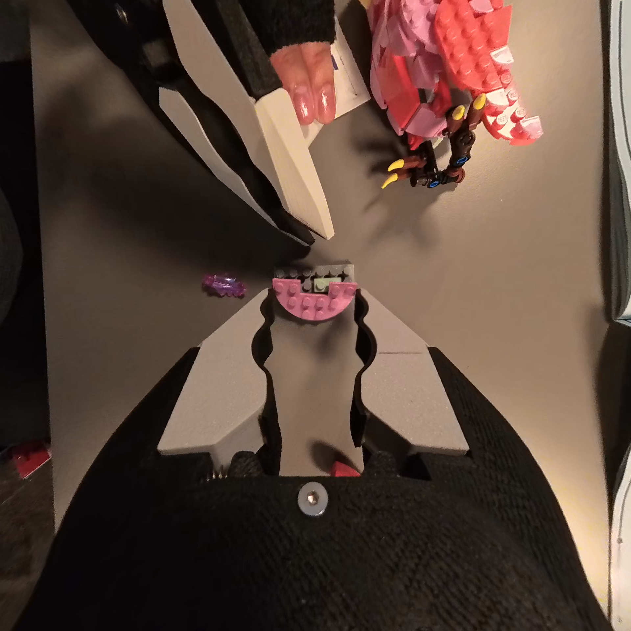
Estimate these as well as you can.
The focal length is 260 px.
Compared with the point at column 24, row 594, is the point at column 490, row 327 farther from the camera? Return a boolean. false
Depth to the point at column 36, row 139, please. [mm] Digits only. 171
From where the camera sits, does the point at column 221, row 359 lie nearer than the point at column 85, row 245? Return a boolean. true
